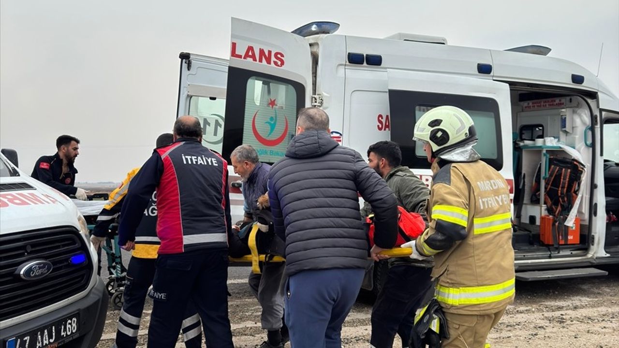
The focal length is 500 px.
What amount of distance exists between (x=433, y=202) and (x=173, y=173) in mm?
1659

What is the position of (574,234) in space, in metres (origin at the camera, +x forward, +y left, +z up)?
(6.44, -3.44, -0.79)

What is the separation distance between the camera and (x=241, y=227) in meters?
3.88

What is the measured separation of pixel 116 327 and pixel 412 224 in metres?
2.93

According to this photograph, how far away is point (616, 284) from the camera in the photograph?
682cm

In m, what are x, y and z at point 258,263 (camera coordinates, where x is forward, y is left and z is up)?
(3.59, 0.37, -0.65)

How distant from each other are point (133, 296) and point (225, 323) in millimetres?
791

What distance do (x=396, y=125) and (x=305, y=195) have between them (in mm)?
2684

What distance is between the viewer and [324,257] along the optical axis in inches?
101

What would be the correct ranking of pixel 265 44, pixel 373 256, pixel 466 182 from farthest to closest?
pixel 265 44 > pixel 373 256 > pixel 466 182

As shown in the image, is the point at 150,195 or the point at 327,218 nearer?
the point at 327,218

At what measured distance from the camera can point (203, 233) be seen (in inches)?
127

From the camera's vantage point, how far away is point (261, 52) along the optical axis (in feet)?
14.6

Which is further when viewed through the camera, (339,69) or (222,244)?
(339,69)

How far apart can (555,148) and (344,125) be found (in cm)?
329

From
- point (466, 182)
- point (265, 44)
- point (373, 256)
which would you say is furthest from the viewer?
point (265, 44)

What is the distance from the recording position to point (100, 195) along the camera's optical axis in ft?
19.7

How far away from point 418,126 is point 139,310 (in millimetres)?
2436

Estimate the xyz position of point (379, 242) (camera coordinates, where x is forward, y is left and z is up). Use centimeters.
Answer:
(284, -40, -39)

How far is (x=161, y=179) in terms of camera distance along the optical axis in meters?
3.20

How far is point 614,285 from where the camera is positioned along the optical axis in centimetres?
676

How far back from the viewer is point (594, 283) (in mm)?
6816
